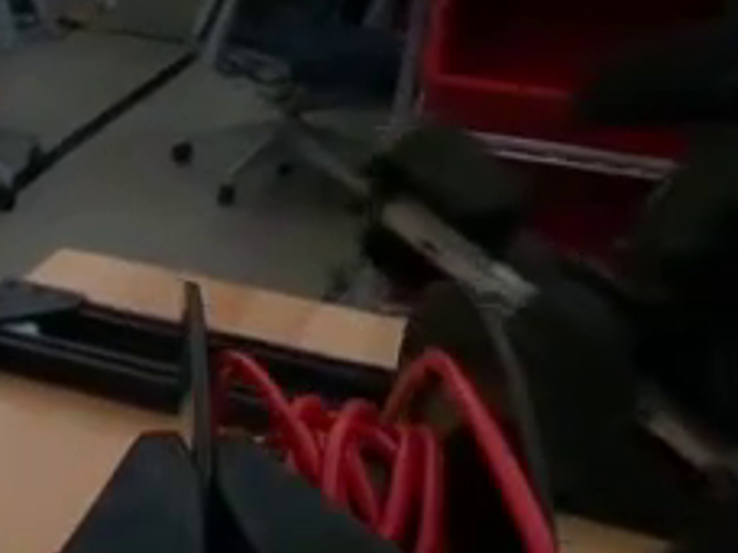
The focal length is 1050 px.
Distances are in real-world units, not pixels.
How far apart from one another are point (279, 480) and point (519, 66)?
5.855 feet

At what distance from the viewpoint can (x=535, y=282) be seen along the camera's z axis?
0.841ft

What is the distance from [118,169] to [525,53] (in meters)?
1.675

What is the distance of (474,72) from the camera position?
1.847 m

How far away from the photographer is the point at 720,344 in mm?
244

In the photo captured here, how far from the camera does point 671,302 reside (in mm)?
246

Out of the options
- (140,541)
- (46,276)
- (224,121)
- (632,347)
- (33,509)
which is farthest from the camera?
(224,121)

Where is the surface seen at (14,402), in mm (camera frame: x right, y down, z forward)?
(-195, 70, 556)

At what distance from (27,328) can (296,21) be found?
2.597 m

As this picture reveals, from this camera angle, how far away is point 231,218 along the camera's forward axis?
9.612 feet

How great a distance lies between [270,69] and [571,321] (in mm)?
2814

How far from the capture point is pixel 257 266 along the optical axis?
8.717 ft

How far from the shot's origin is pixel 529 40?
1.808 metres

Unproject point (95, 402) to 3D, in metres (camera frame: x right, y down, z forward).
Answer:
(-0.153, 0.071, 0.571)

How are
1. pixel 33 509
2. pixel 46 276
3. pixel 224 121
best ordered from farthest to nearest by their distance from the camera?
pixel 224 121, pixel 46 276, pixel 33 509

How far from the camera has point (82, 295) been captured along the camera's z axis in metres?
0.639

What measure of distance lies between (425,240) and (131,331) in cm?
39.1

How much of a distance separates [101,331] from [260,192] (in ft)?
8.386

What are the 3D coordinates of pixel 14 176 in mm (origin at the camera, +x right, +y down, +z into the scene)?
(-1016, -293, 2899)

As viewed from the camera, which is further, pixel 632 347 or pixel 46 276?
pixel 46 276

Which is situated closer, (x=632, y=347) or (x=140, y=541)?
(x=140, y=541)

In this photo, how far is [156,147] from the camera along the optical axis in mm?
3392

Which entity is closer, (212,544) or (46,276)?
(212,544)
